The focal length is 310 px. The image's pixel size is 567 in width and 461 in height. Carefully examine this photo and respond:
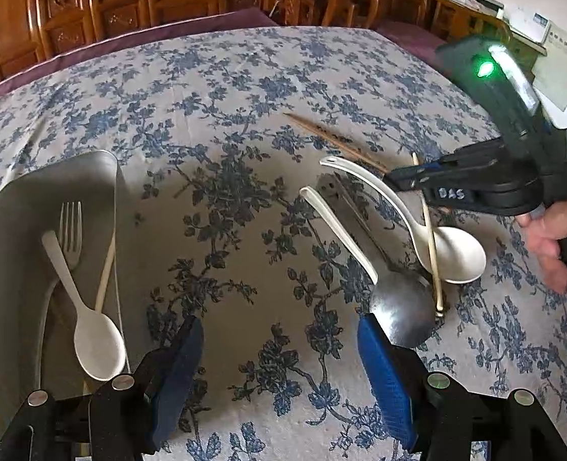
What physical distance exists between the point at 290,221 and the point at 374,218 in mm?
71

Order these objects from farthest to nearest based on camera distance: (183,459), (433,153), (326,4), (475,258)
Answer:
(326,4) → (433,153) → (475,258) → (183,459)

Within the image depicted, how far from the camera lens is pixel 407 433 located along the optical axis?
0.063m

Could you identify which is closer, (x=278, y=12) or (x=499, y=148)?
(x=499, y=148)

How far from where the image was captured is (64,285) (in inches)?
7.04

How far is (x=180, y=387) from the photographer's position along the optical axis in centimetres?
8.2

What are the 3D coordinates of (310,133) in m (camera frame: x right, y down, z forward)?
(0.029, -0.102, 0.317)

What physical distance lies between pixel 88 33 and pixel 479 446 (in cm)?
141.2

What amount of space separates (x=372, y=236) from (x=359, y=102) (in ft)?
0.714

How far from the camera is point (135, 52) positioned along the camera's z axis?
458mm

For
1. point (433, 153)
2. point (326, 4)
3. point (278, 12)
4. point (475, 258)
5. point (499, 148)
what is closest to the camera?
point (499, 148)

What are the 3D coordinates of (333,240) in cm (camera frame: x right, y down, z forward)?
(3.8, 0.8, 23.6)

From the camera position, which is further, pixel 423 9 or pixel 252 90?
pixel 423 9

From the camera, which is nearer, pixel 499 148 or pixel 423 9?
pixel 499 148

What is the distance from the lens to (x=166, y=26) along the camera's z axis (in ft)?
2.871

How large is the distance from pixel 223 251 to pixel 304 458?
0.150 metres

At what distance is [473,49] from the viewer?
0.125 meters

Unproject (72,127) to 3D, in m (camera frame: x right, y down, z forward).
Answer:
(-0.267, -0.134, 0.312)

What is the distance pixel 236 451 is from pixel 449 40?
1597mm

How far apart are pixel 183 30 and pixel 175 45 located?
503mm

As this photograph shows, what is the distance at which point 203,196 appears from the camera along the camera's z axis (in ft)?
0.830

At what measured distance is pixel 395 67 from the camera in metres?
0.477

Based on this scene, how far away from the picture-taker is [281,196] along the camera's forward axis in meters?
0.259
